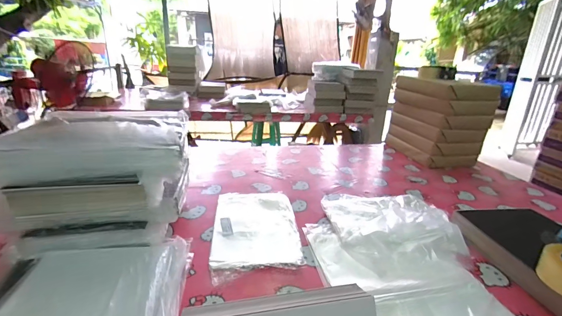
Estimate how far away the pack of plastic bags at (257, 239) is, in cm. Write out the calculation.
Edge pixels: (208, 261), (306, 262)
Physical size ≈ 26.8 cm
Size in the image = √((306 - 208)² + (262 - 261)²) = 98 px
Focal length ≈ 290 px
Depth = focal length × physical size / size in the image = 290 × 26.8 / 98 = 79.3 cm
